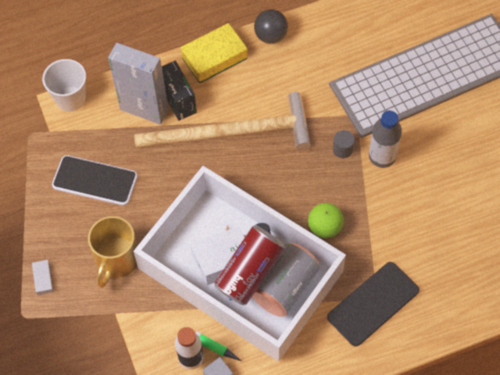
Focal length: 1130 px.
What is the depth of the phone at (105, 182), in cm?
209.9
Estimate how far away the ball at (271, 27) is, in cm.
209.9
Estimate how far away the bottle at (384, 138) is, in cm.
209.3
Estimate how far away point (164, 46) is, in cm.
310.6
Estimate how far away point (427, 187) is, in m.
2.051
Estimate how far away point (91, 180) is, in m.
2.058
